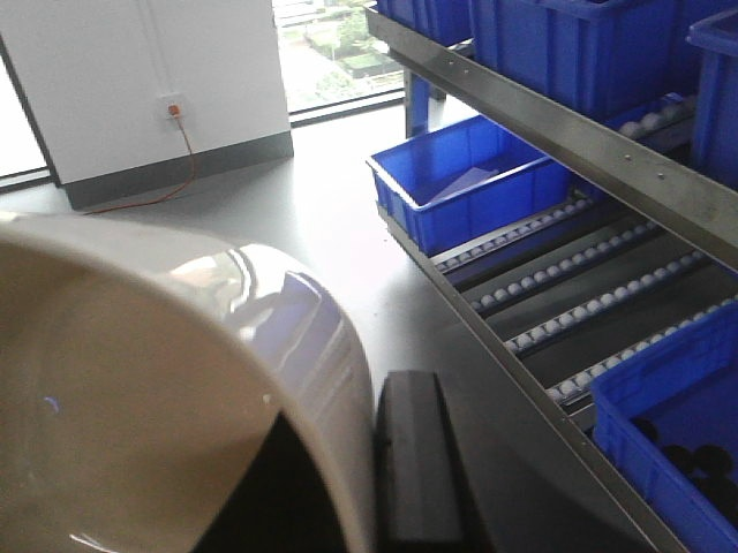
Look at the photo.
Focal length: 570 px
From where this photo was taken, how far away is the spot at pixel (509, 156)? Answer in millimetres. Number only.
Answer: 1793
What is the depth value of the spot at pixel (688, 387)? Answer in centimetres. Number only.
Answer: 103.4
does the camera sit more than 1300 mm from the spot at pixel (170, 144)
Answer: Yes.
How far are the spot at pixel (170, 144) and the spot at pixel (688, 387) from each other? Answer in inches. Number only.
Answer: 89.1
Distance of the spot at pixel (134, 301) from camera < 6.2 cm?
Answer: No.
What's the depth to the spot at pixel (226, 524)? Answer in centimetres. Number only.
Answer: 7.3
